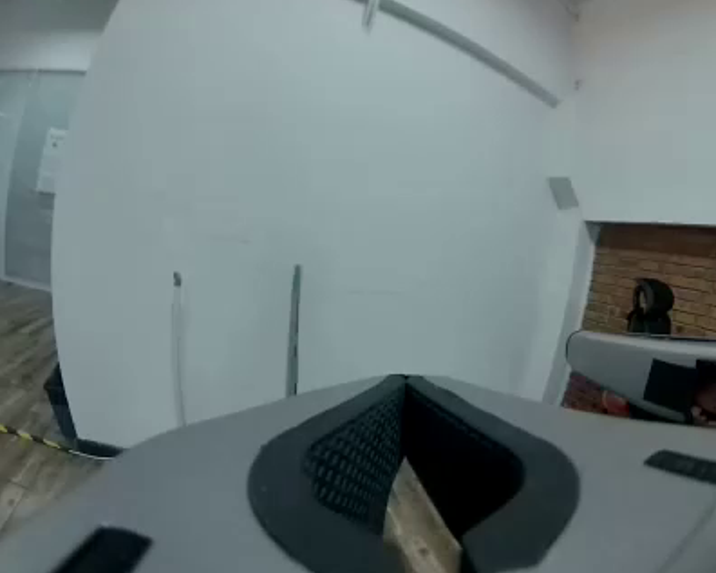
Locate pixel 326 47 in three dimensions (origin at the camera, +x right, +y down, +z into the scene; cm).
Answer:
(-14.9, -87.2, 78.9)

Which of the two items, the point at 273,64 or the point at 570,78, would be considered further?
the point at 570,78

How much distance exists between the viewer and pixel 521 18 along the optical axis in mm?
886

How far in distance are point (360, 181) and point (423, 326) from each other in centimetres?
67.8

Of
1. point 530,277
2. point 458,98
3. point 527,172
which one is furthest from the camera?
point 530,277

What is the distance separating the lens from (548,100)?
1093 millimetres

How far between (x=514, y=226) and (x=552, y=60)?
1.072 m

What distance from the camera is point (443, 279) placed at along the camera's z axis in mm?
1170

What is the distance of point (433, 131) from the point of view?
986 millimetres

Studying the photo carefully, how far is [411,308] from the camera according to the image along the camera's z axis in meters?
1.157

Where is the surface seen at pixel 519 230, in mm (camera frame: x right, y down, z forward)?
(843, -278, 1248)

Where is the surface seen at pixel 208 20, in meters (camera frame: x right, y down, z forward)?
(-0.579, -0.905, 0.654)

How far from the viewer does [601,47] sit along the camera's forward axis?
2.834ft

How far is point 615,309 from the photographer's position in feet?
3.773

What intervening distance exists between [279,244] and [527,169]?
1.273 metres

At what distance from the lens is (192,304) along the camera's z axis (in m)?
0.916

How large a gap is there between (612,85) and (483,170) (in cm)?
103.8

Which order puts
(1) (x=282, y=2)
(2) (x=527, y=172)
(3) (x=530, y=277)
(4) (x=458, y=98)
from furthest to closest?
(3) (x=530, y=277) > (2) (x=527, y=172) > (4) (x=458, y=98) > (1) (x=282, y=2)

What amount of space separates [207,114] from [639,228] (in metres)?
2.102

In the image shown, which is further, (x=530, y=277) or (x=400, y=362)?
(x=530, y=277)

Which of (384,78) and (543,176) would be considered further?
(543,176)

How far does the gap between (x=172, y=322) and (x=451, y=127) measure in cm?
134.0

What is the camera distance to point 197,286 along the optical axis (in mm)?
908
